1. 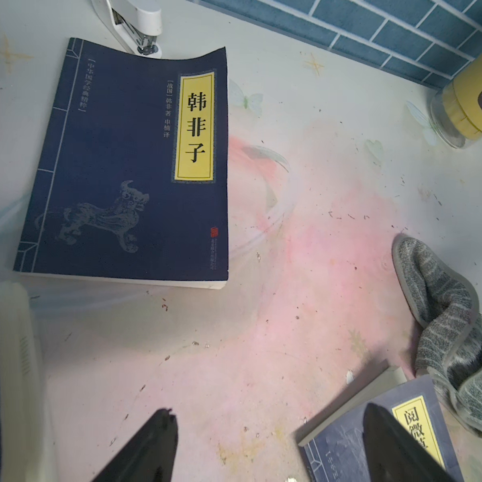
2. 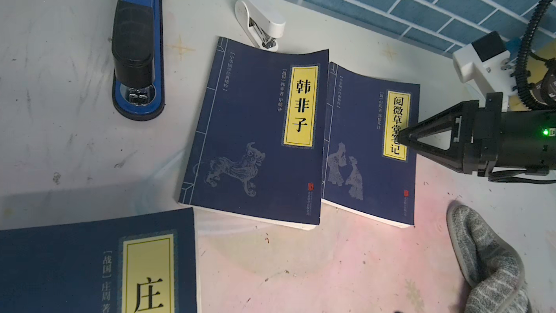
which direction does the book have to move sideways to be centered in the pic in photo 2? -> right
